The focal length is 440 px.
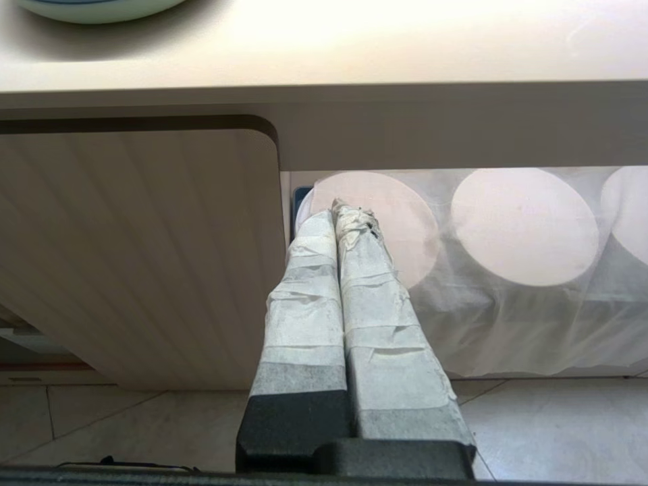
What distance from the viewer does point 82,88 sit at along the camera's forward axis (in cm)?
27.9

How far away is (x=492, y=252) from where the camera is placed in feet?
2.339

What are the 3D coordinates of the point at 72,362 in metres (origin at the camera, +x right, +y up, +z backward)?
(-0.597, -0.284, -0.986)

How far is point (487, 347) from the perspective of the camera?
2.632 feet

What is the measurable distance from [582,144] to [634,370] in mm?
930

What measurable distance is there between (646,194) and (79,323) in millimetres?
976

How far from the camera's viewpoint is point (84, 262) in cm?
47.5

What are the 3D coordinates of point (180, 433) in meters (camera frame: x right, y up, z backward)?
(-0.340, -0.449, -0.997)

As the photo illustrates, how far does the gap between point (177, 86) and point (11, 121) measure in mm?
136

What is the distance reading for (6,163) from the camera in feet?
1.077

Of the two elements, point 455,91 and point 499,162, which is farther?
point 499,162

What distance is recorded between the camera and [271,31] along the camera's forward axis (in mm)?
317

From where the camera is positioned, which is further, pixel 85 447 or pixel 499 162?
pixel 85 447

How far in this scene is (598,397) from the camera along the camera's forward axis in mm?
1079

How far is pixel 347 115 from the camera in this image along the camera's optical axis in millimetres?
318

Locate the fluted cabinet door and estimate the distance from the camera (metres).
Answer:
(101, 256), 0.463 metres

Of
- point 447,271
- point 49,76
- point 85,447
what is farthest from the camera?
point 85,447

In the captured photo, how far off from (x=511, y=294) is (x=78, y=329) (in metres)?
0.685
